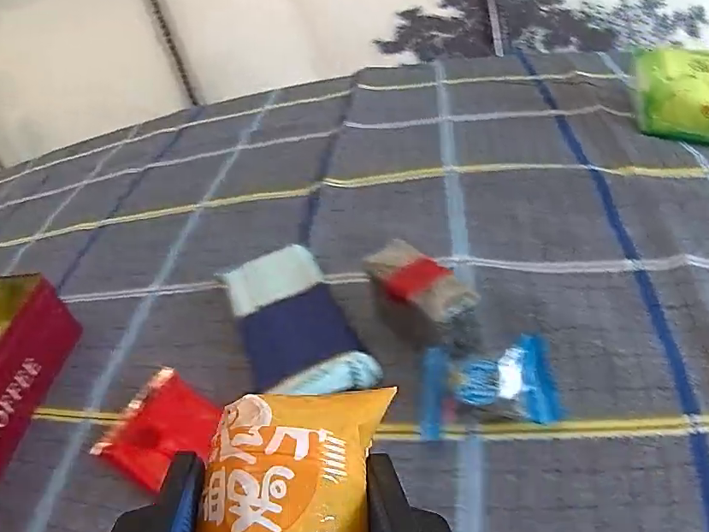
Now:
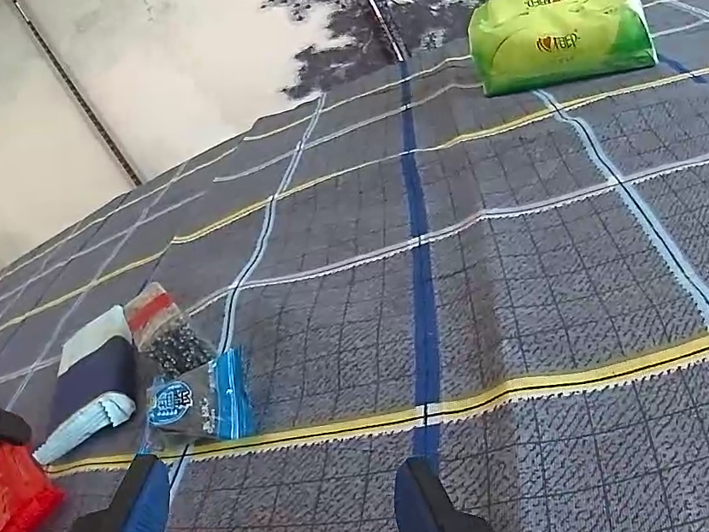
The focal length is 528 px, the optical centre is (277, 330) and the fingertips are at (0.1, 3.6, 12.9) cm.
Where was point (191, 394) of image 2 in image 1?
[498, 376]
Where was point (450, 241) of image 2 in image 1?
[664, 274]
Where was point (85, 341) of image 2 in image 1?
[267, 279]
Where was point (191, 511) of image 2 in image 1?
[509, 492]
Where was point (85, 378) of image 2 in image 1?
[305, 328]
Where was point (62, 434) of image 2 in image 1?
[298, 391]
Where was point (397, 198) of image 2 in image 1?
[596, 213]
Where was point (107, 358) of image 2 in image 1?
[323, 308]
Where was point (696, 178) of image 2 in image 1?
out of view
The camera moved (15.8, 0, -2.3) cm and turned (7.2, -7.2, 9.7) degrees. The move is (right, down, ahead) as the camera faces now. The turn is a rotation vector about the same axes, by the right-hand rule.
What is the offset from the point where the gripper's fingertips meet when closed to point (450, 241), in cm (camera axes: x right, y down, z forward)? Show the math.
Match in image 1: (664, 274)
Lens distortion: too large to triangulate
Depth by eye: about 23.5 cm
Right of the camera: about 8.1 cm
Down from the camera: about -4.1 cm
Offset = (right, down, depth) - fingertips = (8.1, -4.1, 23.5) - (0.1, 3.6, 12.9) = (8.0, -7.7, 10.6) cm
Between the fingers? no
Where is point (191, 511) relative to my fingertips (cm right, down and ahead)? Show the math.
Match in image 1: (509, 492)
Lens distortion: too large to triangulate
Depth by eye: about 19.0 cm
Right of the camera: about -3.3 cm
Down from the camera: about 6.9 cm
Offset = (right, down, depth) - fingertips = (-3.3, 6.9, 19.0) - (0.1, 3.6, 12.9) = (-3.4, 3.3, 6.1) cm
Between the fingers? no
